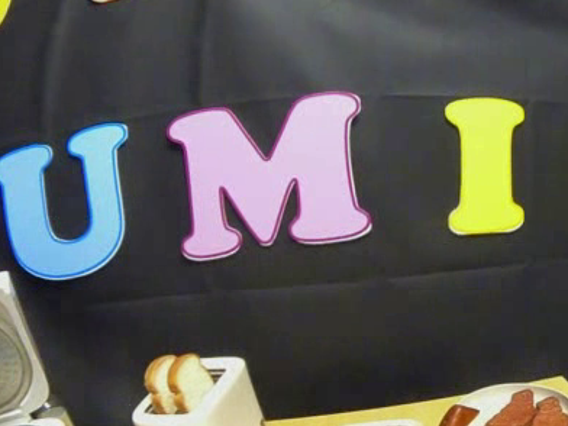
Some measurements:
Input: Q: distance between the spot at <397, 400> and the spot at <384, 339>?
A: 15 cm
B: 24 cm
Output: A
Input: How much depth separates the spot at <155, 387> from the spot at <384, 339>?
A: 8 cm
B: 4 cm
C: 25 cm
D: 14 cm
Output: C
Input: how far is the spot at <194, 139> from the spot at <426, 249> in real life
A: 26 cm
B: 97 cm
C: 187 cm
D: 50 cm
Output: D
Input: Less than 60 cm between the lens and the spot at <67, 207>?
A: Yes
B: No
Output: B
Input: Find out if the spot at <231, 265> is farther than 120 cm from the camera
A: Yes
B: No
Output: B
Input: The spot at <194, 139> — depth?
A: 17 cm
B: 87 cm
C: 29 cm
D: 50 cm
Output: B
